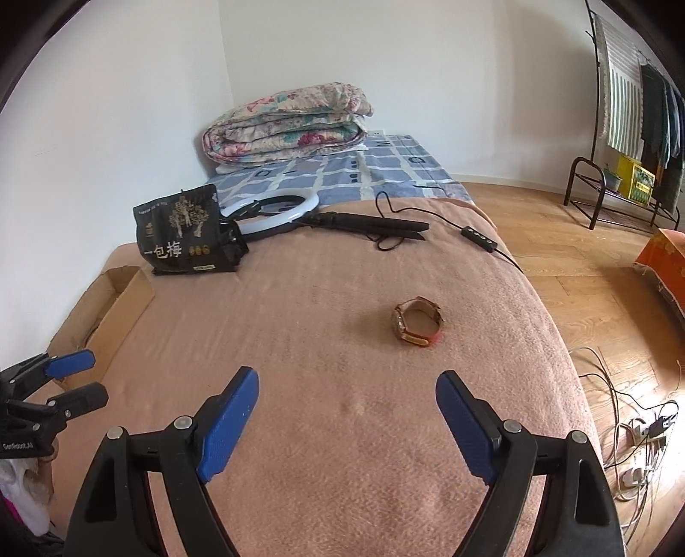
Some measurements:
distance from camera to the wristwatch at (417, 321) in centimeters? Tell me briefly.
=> Its depth is about 29.7 centimeters.
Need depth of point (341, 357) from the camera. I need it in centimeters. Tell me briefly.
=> It's roughly 27.4 centimeters from the lens.
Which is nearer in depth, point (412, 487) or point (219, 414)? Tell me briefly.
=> Closer: point (219, 414)
